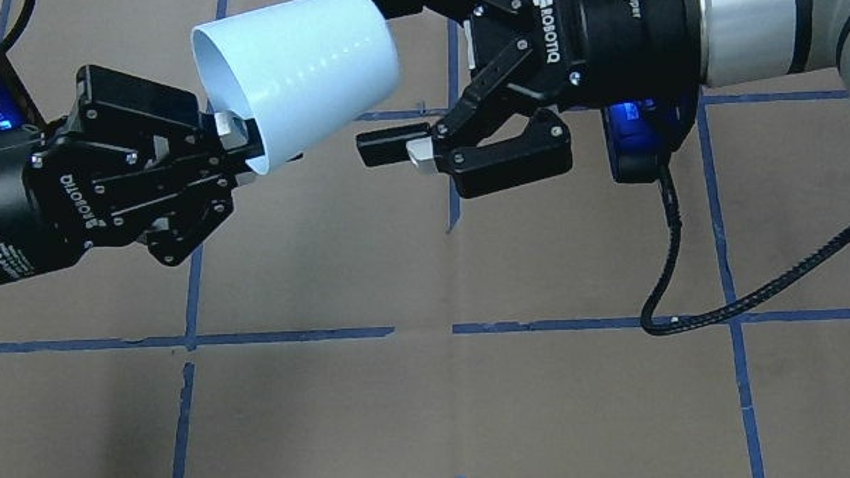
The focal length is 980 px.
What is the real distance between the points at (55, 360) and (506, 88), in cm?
57.7
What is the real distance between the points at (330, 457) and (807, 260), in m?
0.457
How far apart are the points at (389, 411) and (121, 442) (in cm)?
23.5
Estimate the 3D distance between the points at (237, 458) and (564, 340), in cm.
30.3
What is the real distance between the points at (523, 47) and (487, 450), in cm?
42.5
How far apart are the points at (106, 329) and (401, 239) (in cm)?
28.4
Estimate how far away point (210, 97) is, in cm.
51.2
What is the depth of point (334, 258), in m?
0.920
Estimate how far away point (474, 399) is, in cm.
85.5
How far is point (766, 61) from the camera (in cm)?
47.2
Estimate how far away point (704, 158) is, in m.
0.944
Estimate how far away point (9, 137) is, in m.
0.481
